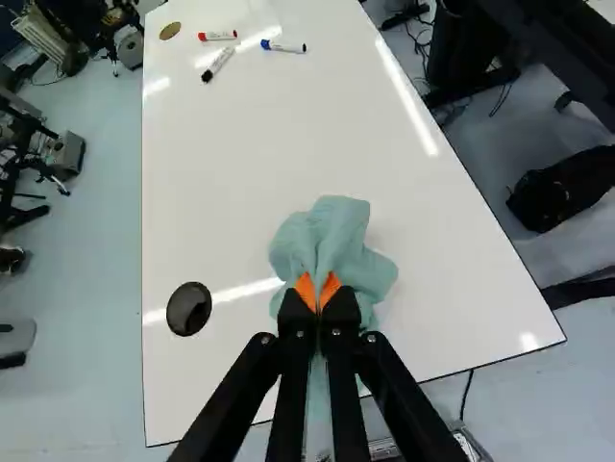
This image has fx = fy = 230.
depth at the red cap near <203, 37>: 23.6 inches
real distance the point at <334, 25> to the red cap near <203, 37>: 14.1 inches
the blue cap near <266, 44> range from camera: 20.9 inches
spatial distance the blue cap near <266, 44> to the black cap near <207, 76>: 6.3 inches
distance from camera to the black cap near <207, 76>: 21.4 inches
